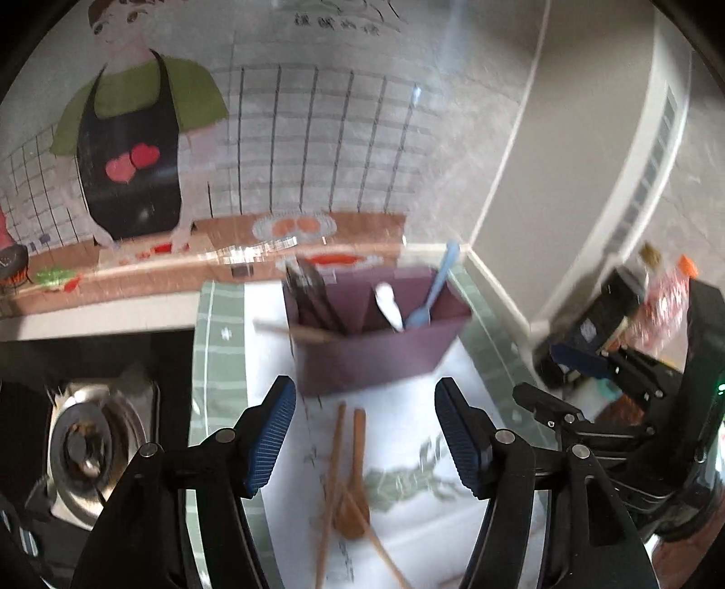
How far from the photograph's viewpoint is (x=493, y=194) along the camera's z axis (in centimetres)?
41.0

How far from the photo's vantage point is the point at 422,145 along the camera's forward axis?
32.6cm

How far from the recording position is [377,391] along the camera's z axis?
0.321 meters

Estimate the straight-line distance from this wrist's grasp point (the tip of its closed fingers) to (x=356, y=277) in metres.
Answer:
0.180

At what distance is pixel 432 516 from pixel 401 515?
3.4cm

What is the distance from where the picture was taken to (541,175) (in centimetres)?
30.6

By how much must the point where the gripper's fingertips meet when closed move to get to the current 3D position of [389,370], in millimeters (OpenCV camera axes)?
(28, 36, 171)

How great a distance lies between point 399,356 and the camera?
286mm

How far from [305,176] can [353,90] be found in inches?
4.91

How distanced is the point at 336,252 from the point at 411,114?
0.226 meters

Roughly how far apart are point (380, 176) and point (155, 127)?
11.84 inches

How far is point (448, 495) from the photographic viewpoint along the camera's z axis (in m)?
0.240

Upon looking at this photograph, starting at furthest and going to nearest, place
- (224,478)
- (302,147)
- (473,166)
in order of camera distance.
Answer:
(473,166) → (302,147) → (224,478)

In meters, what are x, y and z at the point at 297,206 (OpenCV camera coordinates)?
(-0.088, -0.132, 0.347)

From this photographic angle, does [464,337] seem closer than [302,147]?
No

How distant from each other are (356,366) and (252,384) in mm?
126

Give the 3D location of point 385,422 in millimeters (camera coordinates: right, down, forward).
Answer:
(24, 131, 295)

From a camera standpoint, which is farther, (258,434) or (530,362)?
(530,362)

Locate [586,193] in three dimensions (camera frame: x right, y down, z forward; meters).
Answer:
(0.277, -0.141, 0.243)

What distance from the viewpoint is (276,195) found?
0.326 metres

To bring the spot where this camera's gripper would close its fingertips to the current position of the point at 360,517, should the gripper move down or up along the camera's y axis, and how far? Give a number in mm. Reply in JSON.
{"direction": "down", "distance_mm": 167}

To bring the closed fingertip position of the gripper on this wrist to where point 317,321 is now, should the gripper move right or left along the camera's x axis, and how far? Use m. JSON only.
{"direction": "left", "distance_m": 0.046}

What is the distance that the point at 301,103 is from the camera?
9.72 inches

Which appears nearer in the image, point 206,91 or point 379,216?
point 206,91

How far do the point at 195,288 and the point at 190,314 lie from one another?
0.046 metres

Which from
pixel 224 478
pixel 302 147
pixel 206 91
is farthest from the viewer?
pixel 302 147

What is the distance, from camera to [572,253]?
0.284 m
